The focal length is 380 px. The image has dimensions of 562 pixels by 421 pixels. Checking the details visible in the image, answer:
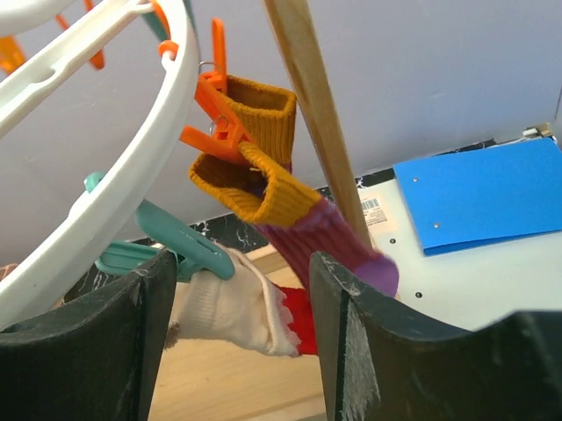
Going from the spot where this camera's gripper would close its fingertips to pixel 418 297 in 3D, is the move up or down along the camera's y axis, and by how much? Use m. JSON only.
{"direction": "down", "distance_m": 0.090}

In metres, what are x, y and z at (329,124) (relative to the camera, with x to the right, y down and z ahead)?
(0.027, -0.048, 0.212)

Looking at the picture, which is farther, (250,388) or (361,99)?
(361,99)

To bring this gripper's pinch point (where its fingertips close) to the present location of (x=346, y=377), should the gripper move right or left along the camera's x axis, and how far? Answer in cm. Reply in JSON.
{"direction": "right", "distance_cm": 3.1}

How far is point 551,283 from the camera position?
45.2cm

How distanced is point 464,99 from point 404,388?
0.589 meters

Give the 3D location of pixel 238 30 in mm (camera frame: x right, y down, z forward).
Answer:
(-53, -222, 467)

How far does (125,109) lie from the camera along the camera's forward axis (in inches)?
21.02

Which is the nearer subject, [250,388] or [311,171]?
[250,388]

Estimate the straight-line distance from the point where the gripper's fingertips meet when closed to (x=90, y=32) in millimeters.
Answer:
134

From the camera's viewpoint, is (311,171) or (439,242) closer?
(439,242)

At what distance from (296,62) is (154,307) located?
0.127 metres

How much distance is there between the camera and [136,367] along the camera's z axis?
9.7 centimetres

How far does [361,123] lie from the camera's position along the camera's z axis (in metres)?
0.580

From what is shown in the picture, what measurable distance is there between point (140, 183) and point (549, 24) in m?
0.572

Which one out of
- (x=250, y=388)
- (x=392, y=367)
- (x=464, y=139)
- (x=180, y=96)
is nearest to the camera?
(x=392, y=367)

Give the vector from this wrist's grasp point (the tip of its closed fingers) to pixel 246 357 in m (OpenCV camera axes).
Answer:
(-0.032, 0.183, 0.369)

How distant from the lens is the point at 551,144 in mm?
568

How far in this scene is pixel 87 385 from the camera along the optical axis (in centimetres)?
6.9

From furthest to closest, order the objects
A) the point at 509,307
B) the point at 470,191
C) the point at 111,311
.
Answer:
the point at 470,191 → the point at 509,307 → the point at 111,311

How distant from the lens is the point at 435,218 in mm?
526

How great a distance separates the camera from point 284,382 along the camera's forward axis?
0.481 meters

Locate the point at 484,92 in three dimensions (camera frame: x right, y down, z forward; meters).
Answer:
(0.288, -0.168, 0.555)

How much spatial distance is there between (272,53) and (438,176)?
0.971 feet

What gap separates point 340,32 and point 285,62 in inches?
13.53

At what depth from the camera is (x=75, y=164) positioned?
600mm

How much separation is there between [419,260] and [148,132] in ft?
1.490
